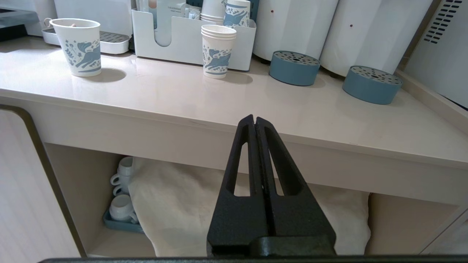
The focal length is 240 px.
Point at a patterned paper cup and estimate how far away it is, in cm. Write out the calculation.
Location: (78, 46)
Opposite edges: (75, 18), (76, 75)
Span in the image = √((76 - 75)² + (75 - 18)²) = 57 px
Real span ≈ 10.6 cm
Depth = focal length × real span / span in the image = 240 × 10.6 / 57 = 44.6 cm
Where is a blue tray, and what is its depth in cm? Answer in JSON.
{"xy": [120, 225], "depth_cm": 71.5}
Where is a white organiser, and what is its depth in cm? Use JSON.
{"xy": [175, 40], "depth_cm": 55.0}
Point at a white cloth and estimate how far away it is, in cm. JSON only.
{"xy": [190, 215], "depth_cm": 67.0}
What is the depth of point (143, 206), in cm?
67.0
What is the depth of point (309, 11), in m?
0.578
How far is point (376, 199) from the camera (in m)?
0.706
